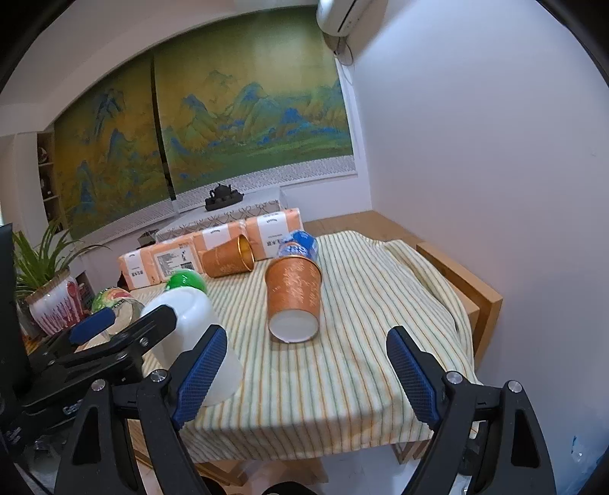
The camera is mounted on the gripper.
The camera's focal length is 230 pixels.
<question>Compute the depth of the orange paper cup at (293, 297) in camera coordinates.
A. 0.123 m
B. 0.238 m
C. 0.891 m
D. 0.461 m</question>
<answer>B. 0.238 m</answer>
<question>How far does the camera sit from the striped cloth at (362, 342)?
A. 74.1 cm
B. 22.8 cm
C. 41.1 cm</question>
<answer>B. 22.8 cm</answer>
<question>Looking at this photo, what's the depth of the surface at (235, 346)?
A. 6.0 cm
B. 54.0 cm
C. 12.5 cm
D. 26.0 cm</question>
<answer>D. 26.0 cm</answer>
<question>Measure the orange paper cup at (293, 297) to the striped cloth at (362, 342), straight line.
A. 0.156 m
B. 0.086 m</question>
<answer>B. 0.086 m</answer>
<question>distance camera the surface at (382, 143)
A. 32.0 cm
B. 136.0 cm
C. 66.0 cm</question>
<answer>B. 136.0 cm</answer>
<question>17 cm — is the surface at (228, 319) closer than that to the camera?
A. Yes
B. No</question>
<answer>B. No</answer>
